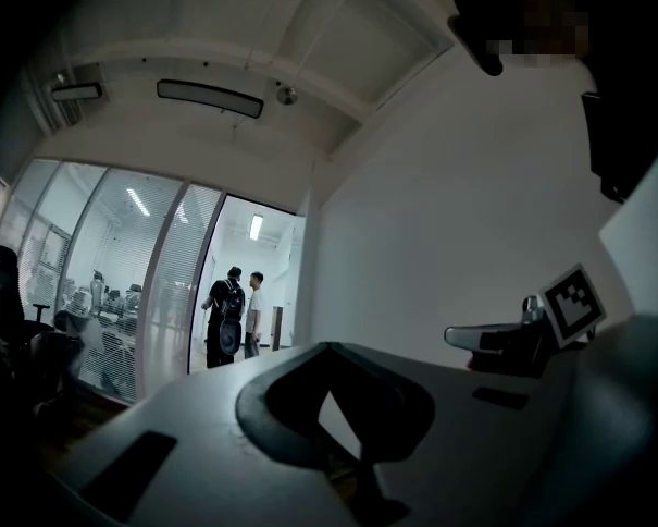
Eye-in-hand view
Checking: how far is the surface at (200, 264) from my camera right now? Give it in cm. 131.5
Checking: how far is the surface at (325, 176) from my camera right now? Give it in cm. 231.9
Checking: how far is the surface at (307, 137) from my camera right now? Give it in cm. 221.9
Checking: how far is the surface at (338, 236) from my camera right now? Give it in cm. 154.4
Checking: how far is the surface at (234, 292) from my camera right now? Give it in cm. 203.3
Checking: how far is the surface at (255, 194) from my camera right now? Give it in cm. 170.3
